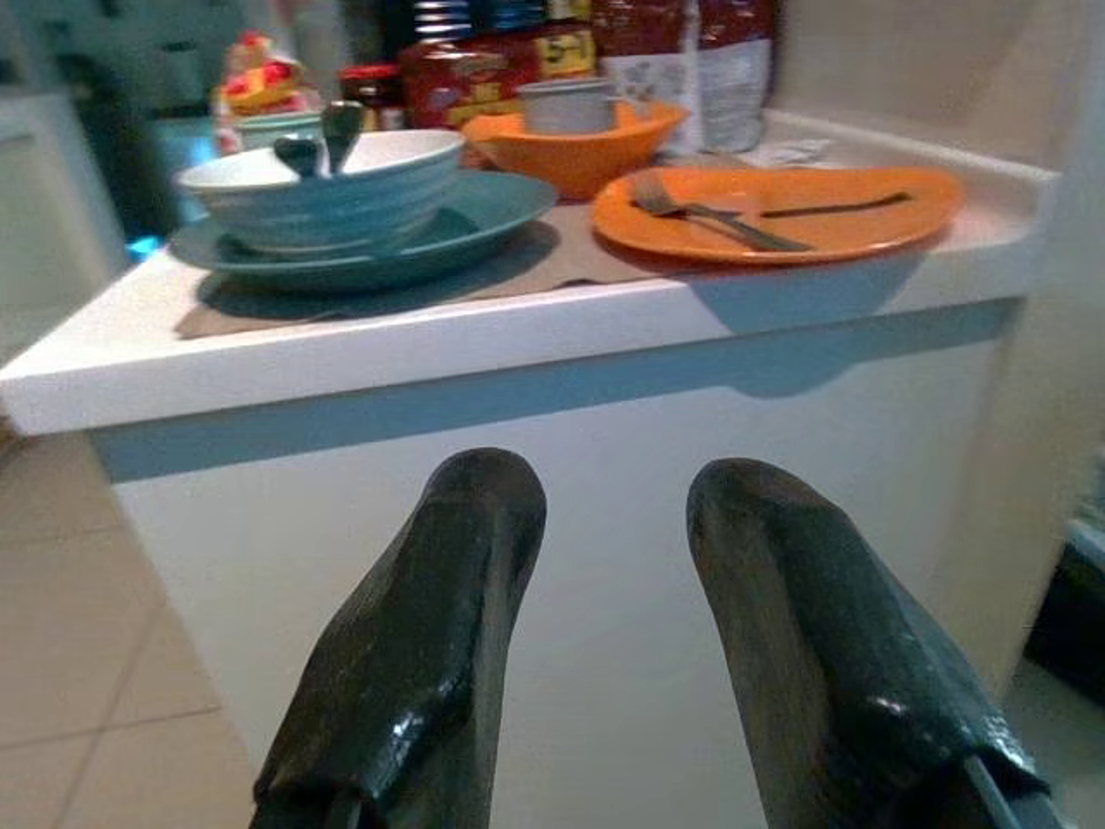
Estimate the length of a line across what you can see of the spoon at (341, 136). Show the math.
Actual size ≈ 2.7 cm
Endpoints: (341, 101), (341, 163)
Apparent size = 163 - 101 = 62 px
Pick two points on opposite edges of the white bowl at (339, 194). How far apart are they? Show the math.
Actual size ≈ 12.0 cm
Endpoints: (208, 207), (449, 185)
Apparent size = √((449 - 208)² + (207 - 185)²) = 242 px
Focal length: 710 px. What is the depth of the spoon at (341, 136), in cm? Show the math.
Distance = focal length × actual size / apparent size = 710 × 2.7 / 62 = 30.9 cm
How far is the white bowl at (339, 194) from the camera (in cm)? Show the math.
Distance = focal length × actual size / apparent size = 710 × 12.0 / 242 = 35.2 cm
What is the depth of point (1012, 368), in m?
0.420
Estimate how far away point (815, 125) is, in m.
0.582
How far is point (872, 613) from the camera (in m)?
0.062
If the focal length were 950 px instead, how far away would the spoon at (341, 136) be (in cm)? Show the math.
Distance = focal length × actual size / apparent size = 950 × 2.7 / 62 = 41.4 cm
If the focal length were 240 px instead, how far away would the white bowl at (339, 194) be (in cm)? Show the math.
Distance = focal length × actual size / apparent size = 240 × 12.0 / 242 = 11.9 cm
